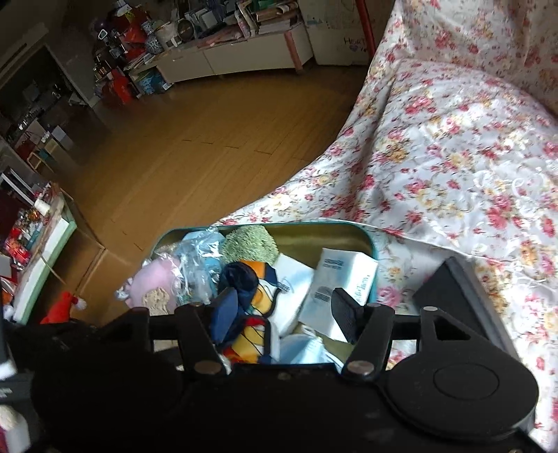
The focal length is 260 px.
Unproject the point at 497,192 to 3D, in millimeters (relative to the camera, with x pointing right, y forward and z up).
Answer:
(263, 241, 44)

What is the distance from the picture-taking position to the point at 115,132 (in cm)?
186.7

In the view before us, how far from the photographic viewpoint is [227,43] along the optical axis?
1377 millimetres

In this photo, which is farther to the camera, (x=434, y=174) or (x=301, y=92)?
(x=301, y=92)

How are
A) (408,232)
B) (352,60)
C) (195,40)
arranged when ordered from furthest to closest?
(195,40)
(352,60)
(408,232)

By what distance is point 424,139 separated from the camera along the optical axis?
32.3cm

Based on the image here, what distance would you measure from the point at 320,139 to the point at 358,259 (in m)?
0.92

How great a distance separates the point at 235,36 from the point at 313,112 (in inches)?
33.72

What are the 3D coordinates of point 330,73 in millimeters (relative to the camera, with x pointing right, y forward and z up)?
(272, 1361, 944)

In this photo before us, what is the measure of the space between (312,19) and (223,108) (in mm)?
761

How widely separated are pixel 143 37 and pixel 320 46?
224.0 centimetres

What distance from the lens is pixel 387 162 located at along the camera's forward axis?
333mm

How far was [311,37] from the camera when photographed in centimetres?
122.4

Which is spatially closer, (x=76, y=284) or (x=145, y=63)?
(x=76, y=284)

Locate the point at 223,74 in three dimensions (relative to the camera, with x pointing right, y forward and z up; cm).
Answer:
(-46.7, 165.9, 115.2)

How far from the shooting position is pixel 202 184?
3.455 feet

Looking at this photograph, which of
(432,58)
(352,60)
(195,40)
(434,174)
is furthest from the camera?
(195,40)

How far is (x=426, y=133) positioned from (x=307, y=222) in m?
0.23

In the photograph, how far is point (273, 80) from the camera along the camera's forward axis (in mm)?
1463

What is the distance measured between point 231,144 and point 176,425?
1232 mm

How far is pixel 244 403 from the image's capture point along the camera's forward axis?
1.76 inches

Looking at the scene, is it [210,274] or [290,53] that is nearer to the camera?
[210,274]

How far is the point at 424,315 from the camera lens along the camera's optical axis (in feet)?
0.26
